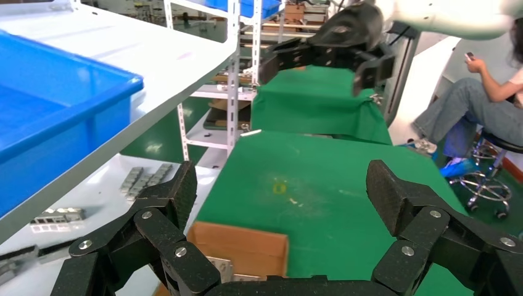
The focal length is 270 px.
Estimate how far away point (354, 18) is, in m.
0.36
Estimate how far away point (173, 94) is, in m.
0.42
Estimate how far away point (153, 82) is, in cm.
46.9
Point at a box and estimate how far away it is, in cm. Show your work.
Location: (255, 249)
Edges: (233, 272), (240, 227)
Size in pixels = √((240 − 233)² + (272 − 227)²) = 46 px
Actual size ≈ 7.9 cm
Distance from the camera = focal length × actual size / size in pixels = 270 × 7.9 / 46 = 46.4 cm
